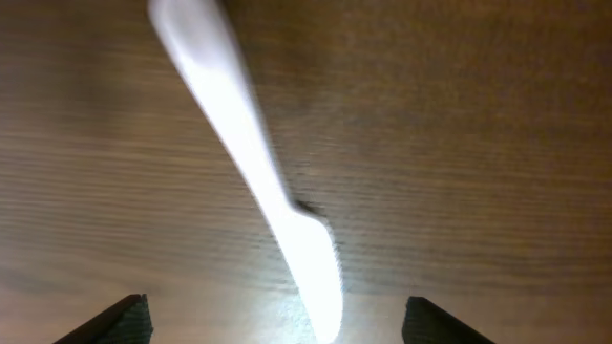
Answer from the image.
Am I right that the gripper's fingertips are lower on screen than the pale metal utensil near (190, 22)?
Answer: Yes.
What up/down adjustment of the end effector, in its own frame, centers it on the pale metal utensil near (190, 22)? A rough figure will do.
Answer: Up: 0.07 meters.
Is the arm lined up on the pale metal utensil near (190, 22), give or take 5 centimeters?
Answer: no
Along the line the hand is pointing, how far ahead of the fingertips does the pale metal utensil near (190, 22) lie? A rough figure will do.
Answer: Approx. 0.07 meters.
